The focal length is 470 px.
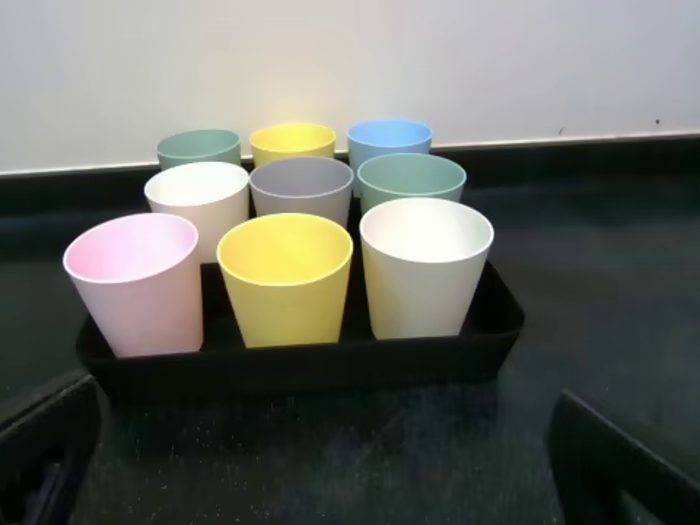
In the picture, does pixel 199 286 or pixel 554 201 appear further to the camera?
pixel 554 201

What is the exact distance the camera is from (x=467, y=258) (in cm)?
25.4

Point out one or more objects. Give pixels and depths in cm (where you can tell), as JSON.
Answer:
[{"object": "pink cup", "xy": [136, 285], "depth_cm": 23.7}, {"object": "white cup", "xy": [426, 266], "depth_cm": 25.1}, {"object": "black tray", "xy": [309, 366], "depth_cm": 27.0}, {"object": "yellow cup", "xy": [283, 277]}, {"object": "light wall", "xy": [309, 60], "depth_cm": 44.0}]

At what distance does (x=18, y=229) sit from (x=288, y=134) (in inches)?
11.82

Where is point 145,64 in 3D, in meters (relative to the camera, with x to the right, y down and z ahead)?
(-0.192, -0.186, 0.425)

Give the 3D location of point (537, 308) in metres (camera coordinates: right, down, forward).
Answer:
(0.136, 0.034, 0.362)

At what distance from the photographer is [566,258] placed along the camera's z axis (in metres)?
0.42

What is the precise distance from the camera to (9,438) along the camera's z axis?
77mm

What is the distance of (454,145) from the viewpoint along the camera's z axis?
19.72 inches

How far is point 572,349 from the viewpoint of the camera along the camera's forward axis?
12.84 inches

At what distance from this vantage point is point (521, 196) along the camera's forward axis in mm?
519

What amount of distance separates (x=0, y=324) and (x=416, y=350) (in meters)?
0.32

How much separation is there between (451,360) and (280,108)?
301mm

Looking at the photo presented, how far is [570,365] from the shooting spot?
314mm

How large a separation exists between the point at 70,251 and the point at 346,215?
7.50 inches

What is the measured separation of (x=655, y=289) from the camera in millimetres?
383

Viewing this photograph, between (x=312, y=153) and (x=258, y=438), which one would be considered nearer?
(x=258, y=438)

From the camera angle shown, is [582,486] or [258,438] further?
[258,438]
